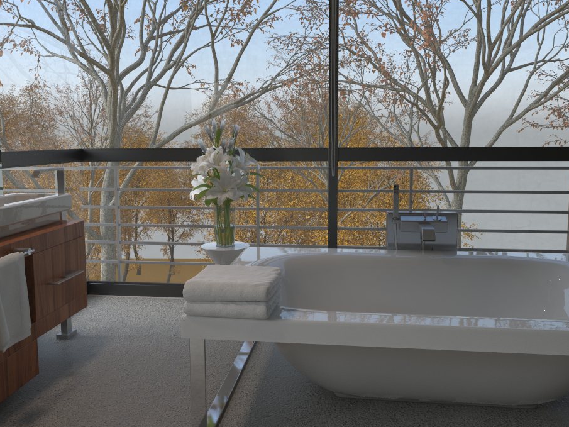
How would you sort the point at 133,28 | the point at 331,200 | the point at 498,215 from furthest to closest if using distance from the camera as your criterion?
the point at 133,28 > the point at 498,215 > the point at 331,200

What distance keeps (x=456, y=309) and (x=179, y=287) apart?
198 centimetres

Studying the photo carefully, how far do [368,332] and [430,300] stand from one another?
1148mm

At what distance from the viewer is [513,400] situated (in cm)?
232

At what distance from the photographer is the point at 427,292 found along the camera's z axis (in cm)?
301

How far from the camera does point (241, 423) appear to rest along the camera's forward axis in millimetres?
2272

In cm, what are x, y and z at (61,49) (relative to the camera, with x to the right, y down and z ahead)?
(-242, -179, 597)

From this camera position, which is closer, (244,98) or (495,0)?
(495,0)

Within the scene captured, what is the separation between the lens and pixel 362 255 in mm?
3115

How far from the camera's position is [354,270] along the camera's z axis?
3076mm

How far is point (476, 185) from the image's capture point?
17.1ft

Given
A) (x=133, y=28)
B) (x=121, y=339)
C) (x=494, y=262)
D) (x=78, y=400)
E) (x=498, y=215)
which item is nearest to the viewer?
(x=78, y=400)

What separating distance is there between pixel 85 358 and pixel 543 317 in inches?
93.1

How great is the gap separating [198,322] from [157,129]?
49.3ft

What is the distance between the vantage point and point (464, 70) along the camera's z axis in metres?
5.32

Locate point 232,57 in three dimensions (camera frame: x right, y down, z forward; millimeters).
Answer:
(-559, -1670, 5920)

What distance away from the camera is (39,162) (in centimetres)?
345

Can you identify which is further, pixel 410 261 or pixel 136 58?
pixel 136 58

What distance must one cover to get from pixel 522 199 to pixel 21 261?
14.4ft

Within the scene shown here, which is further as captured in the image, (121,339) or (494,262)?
(121,339)

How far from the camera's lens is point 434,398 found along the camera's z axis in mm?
2368

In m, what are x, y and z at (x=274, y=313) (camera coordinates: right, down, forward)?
(-0.04, 0.37, 2.06)

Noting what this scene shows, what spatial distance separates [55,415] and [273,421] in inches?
35.9
